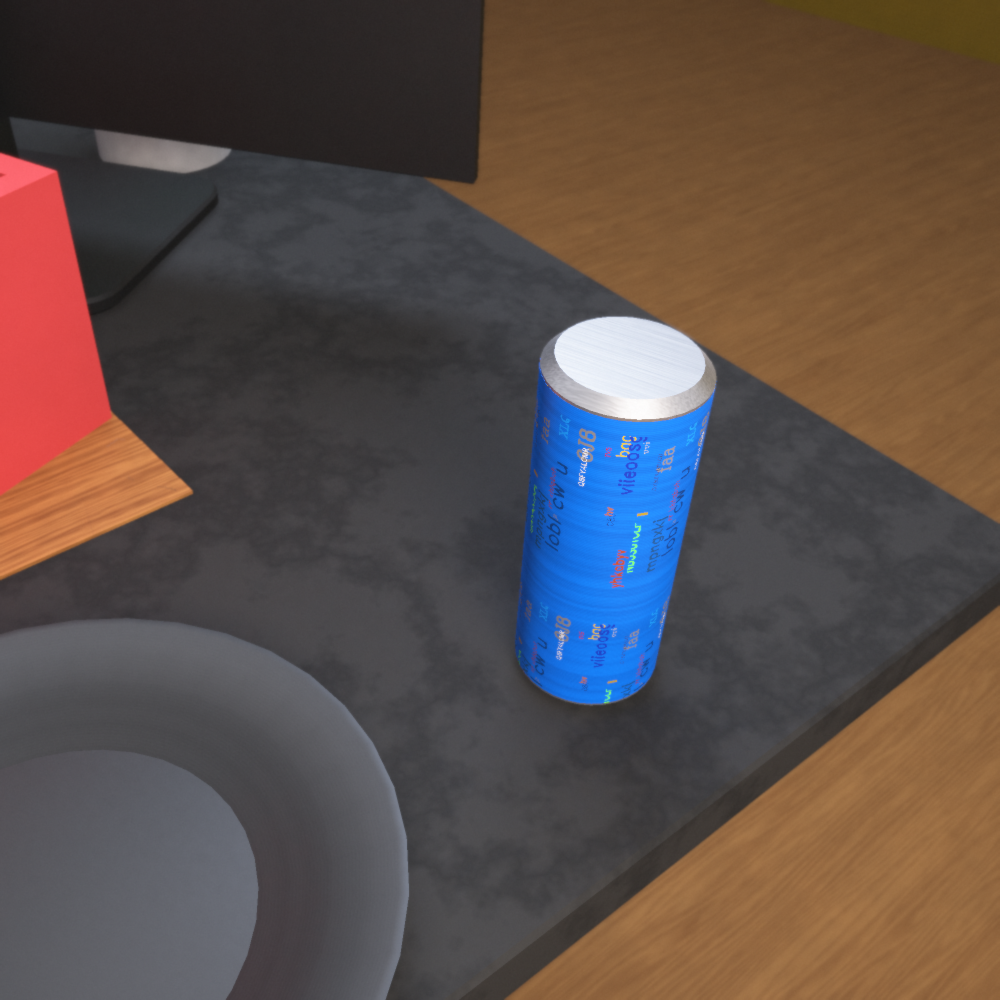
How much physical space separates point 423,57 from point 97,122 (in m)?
0.19

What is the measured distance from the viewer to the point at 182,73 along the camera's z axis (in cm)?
55.5

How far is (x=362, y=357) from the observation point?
556 millimetres

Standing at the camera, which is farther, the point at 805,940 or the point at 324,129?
the point at 805,940

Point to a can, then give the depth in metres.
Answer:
[608,503], 0.324 metres

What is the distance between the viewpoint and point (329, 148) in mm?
563

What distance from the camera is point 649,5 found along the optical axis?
3485 millimetres

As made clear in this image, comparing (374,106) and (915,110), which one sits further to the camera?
(915,110)

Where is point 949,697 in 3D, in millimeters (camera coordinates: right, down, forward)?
(550, 242, 1322)

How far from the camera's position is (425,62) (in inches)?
20.59

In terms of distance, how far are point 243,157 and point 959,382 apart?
148.8 cm

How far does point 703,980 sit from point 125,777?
839 millimetres

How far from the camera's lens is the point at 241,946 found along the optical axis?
0.31m

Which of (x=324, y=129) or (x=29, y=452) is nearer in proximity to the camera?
(x=29, y=452)

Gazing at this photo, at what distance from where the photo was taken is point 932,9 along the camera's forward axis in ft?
10.68

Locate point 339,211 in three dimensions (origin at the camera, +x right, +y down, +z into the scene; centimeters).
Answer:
(-10.1, -18.2, 68.3)

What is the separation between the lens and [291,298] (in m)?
0.60

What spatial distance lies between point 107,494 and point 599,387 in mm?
252
